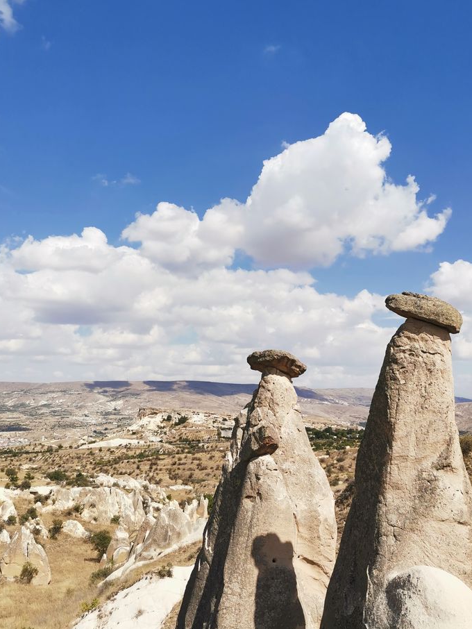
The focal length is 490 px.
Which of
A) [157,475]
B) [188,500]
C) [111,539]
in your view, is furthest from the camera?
[157,475]

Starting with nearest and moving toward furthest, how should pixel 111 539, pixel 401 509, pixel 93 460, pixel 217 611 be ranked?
1. pixel 401 509
2. pixel 217 611
3. pixel 111 539
4. pixel 93 460

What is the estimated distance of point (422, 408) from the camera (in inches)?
268

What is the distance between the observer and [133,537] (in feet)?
103

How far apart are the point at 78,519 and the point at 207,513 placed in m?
12.0

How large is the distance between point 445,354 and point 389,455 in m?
1.63

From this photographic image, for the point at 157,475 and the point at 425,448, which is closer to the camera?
the point at 425,448

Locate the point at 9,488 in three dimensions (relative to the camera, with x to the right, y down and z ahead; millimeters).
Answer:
(-21119, 16267, 44931)

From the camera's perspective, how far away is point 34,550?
25340 mm

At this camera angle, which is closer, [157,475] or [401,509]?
[401,509]

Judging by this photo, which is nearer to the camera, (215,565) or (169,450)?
(215,565)

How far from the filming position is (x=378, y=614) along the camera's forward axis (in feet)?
19.8

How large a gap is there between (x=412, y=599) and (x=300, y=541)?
15.3ft

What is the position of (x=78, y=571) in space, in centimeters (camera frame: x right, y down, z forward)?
(-896, 1462, 2750)

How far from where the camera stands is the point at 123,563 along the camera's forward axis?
2508 centimetres

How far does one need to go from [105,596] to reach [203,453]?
4683cm

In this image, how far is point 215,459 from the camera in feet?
201

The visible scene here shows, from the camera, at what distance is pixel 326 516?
10720 millimetres

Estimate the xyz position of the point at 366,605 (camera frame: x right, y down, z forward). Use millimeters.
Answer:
(1648, 3698, 6274)

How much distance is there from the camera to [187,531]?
24.6 m

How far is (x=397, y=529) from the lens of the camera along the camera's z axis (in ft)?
21.3

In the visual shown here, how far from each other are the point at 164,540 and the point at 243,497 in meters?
15.8

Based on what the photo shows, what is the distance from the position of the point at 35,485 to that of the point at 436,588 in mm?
49701
